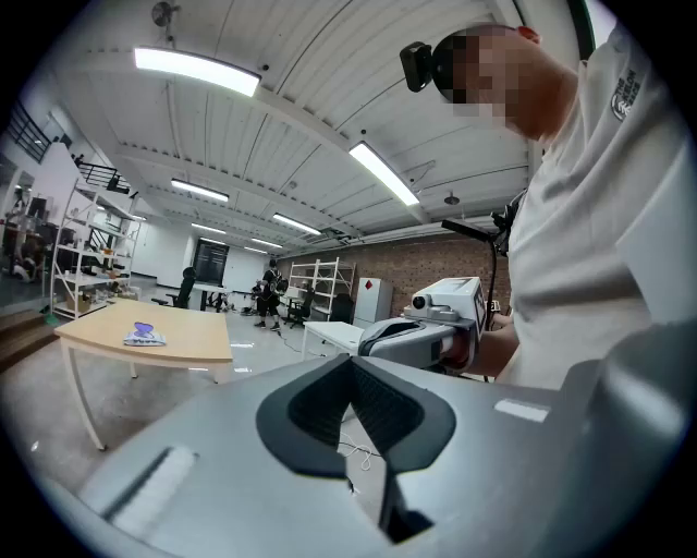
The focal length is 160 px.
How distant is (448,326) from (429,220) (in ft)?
12.013

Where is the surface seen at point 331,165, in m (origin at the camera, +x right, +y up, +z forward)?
(-0.246, 1.658, 2.164)

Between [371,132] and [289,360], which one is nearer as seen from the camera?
[371,132]

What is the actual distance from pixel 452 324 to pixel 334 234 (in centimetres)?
483.2

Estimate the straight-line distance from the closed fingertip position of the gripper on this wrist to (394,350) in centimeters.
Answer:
3.3

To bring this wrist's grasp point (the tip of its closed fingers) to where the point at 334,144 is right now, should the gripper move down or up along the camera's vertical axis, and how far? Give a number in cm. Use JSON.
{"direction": "up", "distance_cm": 153.5}

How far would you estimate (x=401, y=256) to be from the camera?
11.972ft

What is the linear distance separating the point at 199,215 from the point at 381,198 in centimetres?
613.2

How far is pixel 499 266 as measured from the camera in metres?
2.220

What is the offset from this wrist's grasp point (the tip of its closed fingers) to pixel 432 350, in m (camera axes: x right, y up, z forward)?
(0.071, -0.016, 0.026)

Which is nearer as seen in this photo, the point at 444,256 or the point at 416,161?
the point at 416,161

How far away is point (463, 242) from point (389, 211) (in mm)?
1616

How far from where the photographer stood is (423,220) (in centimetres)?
300.2

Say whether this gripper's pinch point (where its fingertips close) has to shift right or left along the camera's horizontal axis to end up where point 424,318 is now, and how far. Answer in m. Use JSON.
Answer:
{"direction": "right", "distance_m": 0.089}

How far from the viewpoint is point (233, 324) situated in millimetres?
3488

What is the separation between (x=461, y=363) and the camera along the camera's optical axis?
0.497ft

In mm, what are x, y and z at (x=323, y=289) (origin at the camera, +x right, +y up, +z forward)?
(-778, -426, 5217)

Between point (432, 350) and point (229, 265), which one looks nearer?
point (432, 350)

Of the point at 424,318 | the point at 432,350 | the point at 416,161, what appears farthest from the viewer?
the point at 416,161

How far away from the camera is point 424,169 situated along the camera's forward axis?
1.902 metres

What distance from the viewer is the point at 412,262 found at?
3.423 metres

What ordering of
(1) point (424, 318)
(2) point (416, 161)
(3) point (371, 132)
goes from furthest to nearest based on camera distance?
(2) point (416, 161), (3) point (371, 132), (1) point (424, 318)

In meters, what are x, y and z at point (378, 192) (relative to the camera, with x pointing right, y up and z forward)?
(0.540, 1.496, 2.708)

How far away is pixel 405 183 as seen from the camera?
1.847 m

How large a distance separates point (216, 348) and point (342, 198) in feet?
10.332

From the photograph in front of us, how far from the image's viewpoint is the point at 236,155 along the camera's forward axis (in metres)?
1.949

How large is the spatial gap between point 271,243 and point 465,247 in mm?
5877
